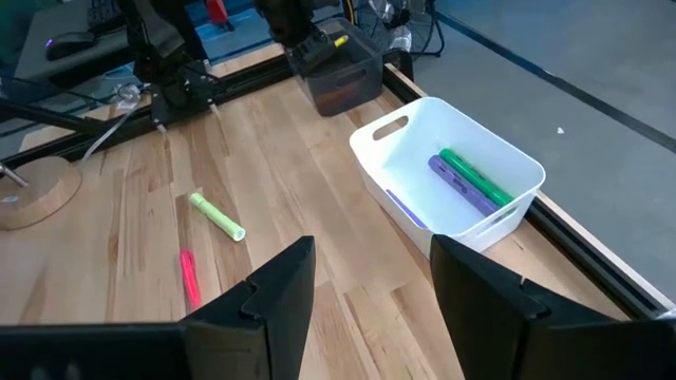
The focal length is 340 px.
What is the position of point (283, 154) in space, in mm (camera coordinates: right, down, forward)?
(-99, -56, 556)

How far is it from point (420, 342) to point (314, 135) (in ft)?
1.195

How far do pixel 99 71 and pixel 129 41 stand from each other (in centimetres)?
39.8

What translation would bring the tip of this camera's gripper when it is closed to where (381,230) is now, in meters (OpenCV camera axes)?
(0.036, 0.033, 0.316)

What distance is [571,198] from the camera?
137.9 centimetres

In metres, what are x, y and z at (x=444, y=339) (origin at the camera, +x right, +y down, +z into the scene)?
(0.097, 0.146, 0.330)

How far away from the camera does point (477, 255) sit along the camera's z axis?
0.087 m

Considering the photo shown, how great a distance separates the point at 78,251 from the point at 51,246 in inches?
2.30

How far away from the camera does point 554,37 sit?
7.214 feet

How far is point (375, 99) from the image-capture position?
61.1cm

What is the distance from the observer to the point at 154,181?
56.8 centimetres

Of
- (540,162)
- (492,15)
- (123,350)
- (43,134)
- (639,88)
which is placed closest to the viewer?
(123,350)

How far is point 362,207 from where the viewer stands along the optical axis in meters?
0.456

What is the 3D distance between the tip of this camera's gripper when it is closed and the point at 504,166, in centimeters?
33.2

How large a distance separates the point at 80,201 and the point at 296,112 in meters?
0.395

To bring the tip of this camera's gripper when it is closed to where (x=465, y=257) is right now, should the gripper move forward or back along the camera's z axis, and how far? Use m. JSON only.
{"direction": "back", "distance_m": 0.022}

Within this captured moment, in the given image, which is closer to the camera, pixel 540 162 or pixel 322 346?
pixel 322 346

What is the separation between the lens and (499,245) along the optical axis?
15.12 inches

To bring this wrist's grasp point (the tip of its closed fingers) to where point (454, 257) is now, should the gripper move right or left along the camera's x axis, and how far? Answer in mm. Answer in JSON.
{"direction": "right", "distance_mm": 18}

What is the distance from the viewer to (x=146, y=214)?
518 mm

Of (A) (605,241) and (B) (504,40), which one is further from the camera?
(B) (504,40)

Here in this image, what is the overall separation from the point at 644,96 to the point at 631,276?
6.309 feet

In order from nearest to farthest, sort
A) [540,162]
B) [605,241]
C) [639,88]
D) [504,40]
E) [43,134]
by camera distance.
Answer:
[43,134] → [605,241] → [540,162] → [639,88] → [504,40]

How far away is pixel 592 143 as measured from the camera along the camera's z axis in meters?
1.555

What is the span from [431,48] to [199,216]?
85.95 inches

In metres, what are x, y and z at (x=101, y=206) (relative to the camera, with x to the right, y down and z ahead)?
(-0.394, 0.028, 0.548)

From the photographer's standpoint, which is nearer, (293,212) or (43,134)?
(293,212)
